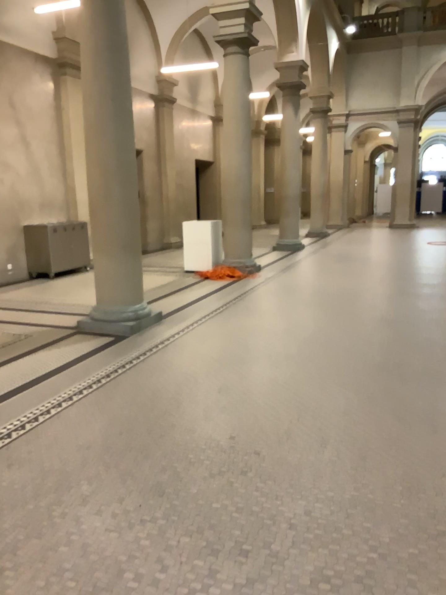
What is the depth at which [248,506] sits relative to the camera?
2.43m

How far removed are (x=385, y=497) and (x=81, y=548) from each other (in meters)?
1.46

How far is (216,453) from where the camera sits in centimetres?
295

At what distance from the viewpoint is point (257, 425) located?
130 inches

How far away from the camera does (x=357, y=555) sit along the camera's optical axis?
82.2 inches

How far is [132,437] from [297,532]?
1.31m

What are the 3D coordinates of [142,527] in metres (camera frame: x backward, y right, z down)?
(-2.29, -0.37, 1.09)

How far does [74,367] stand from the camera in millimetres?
4469

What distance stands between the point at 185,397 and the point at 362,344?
79.8 inches

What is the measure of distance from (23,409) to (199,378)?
4.52 feet

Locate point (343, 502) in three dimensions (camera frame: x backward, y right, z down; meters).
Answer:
(-2.45, 0.60, 1.03)

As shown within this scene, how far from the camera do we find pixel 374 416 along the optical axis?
338 cm

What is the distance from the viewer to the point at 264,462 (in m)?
2.83

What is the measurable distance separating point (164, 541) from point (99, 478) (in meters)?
0.65

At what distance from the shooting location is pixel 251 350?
4.86 m

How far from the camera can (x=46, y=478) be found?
8.89 feet

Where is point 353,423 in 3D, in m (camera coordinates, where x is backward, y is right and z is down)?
(-3.29, 0.86, 0.87)
